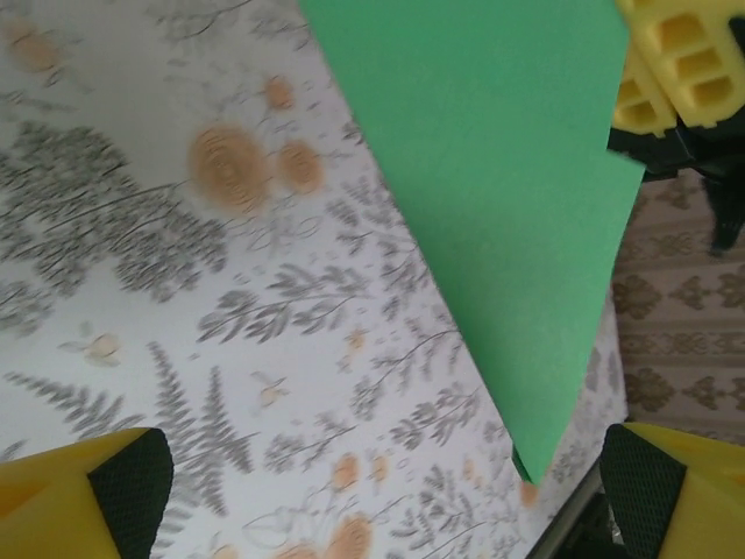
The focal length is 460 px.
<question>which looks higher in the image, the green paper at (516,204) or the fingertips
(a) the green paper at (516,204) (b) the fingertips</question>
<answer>(a) the green paper at (516,204)</answer>
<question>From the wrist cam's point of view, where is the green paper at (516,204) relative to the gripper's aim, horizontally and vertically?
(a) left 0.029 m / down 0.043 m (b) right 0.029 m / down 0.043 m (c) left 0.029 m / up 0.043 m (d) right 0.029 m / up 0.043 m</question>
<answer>(d) right 0.029 m / up 0.043 m</answer>
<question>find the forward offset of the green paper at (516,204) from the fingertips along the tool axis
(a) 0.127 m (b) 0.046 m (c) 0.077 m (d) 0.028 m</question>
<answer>(d) 0.028 m</answer>
